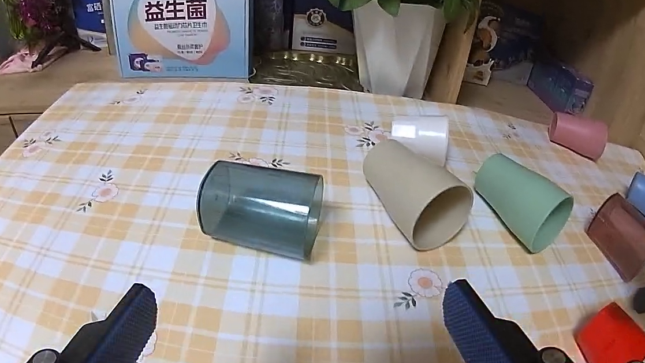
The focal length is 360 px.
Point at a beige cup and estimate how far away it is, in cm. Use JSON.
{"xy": [427, 200], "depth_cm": 27.5}
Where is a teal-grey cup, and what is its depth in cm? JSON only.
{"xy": [247, 206], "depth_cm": 26.8}
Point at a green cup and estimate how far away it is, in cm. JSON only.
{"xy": [529, 203], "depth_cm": 29.3}
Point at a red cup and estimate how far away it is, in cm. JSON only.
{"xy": [581, 135], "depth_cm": 47.1}
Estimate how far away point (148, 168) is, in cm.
38.0
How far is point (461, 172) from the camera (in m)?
0.42
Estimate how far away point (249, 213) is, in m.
0.27
